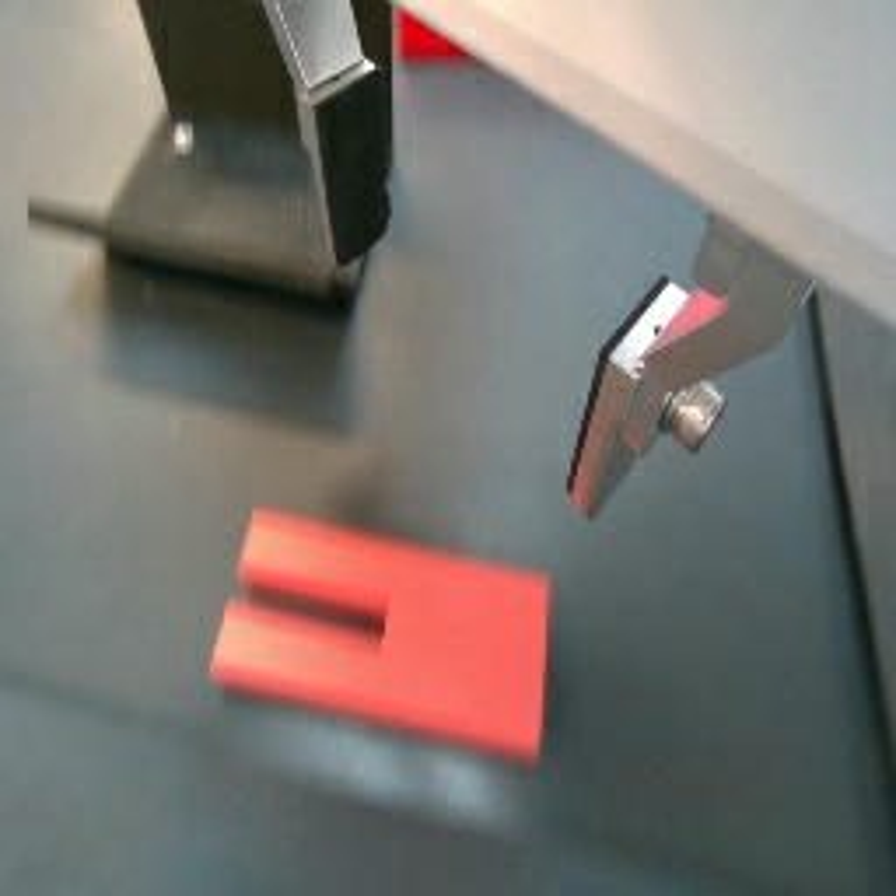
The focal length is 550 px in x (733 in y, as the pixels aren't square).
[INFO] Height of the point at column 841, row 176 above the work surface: 5.8 inches
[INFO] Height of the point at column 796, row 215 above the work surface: 5.7 inches
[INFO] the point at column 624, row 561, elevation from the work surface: 0.0 inches
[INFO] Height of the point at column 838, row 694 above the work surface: 0.0 inches
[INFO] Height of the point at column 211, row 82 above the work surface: 0.8 inches
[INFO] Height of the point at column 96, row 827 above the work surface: 1.1 inches
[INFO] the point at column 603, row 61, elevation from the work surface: 5.7 inches
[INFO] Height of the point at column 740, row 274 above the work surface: 4.8 inches
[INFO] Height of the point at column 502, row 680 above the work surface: 0.6 inches
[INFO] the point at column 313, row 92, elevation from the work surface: 3.7 inches
